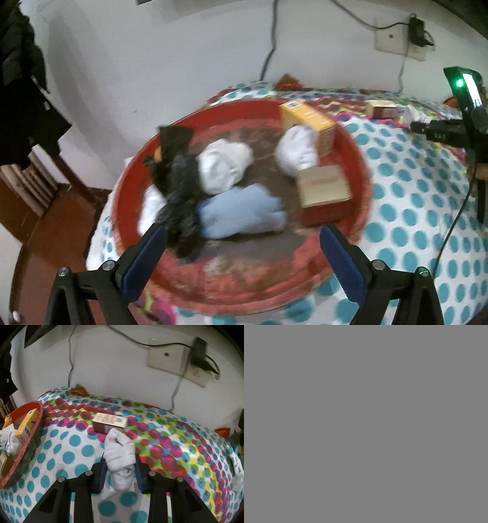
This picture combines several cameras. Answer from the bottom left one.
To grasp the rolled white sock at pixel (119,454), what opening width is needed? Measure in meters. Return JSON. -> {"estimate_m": 0.032}
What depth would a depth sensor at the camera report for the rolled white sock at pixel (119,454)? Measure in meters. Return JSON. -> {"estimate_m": 0.097}
